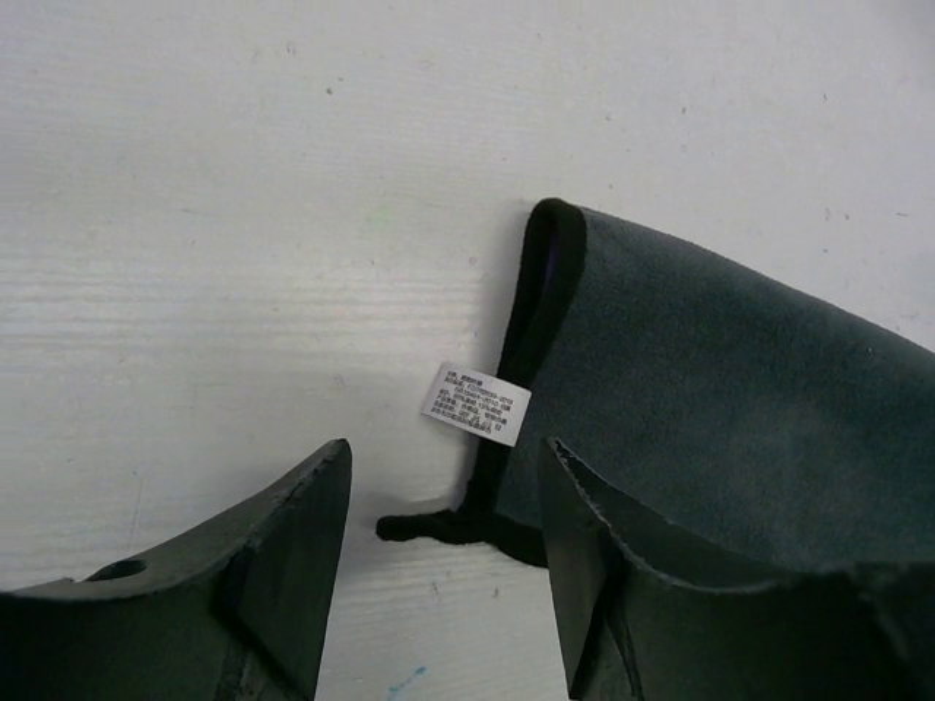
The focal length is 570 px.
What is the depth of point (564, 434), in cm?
21.1
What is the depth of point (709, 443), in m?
0.24
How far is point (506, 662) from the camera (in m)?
0.21
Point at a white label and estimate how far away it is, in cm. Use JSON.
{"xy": [469, 400], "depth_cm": 20.2}
